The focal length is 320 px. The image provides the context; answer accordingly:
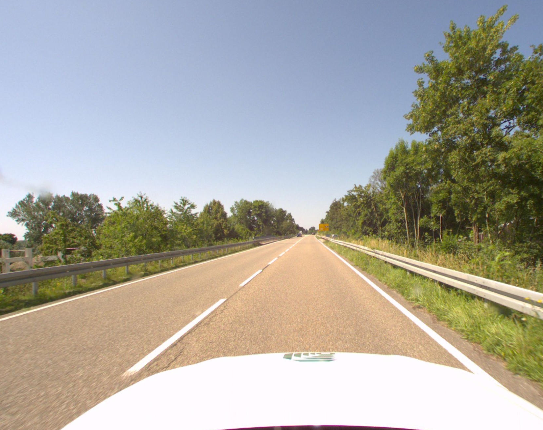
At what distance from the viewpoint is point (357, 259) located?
45.9ft

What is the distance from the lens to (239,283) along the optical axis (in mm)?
9593

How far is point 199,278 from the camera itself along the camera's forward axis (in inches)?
445

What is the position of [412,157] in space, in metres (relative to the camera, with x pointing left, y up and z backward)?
(-9.70, 3.87, -21.21)

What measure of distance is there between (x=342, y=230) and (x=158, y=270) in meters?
63.4

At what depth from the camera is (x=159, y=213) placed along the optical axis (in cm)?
2961

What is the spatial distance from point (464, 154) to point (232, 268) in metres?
10.9

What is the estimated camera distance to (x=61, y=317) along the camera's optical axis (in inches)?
252

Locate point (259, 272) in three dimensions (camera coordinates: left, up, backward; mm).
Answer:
(443, -2206, -12394)

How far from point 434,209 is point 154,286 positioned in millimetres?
18450

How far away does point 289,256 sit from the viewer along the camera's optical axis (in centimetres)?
2033

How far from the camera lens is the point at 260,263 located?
52.7 feet

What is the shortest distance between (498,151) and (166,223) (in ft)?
83.4

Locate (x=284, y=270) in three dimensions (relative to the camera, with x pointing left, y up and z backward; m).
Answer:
(-0.58, -2.22, -12.84)

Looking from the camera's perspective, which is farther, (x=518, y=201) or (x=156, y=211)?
(x=156, y=211)

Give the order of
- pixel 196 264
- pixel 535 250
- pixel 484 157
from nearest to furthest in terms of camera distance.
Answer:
pixel 535 250
pixel 484 157
pixel 196 264

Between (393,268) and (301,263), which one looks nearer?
(393,268)

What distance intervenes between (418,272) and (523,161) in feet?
27.7

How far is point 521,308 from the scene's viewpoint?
3.37 meters

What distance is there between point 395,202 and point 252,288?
1974cm

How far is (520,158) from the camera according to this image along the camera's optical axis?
10.7 meters

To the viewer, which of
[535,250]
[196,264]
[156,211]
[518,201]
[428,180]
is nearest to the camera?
[535,250]
